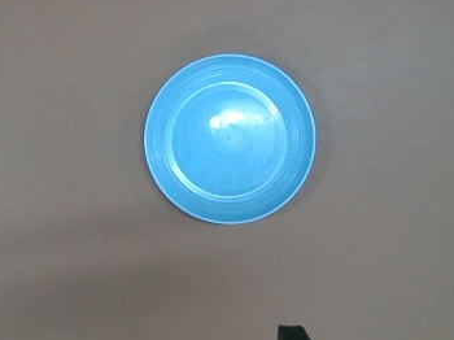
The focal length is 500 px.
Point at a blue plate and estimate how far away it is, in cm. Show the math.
Position in the image: (230, 125)
Edges: (144, 139), (314, 139)
Span in the image = 314 − 144 = 170 px
True span ≈ 19.6 cm
Distance from the camera = focal length × true span ÷ span in the image = 500 × 19.6 ÷ 170 = 57.6 cm
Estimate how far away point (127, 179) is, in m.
0.62
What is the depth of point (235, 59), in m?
0.58
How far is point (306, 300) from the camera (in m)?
0.59
